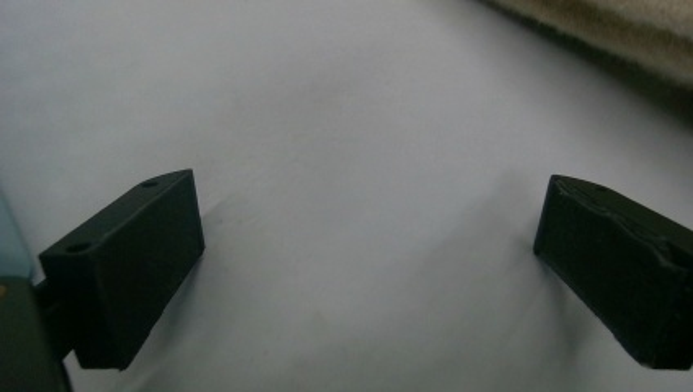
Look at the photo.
Is it the grey mat at pixel [368, 123] or the point at [273, 267] that's farther from the camera?
=> Farther: the grey mat at pixel [368, 123]
Where along the depth axis is the point at [301, 219], counting from the camera?
=> About 4.0 inches from the camera.
Give me the range from the camera to the point at [54, 51].
=> Somewhere near 4.9 inches.
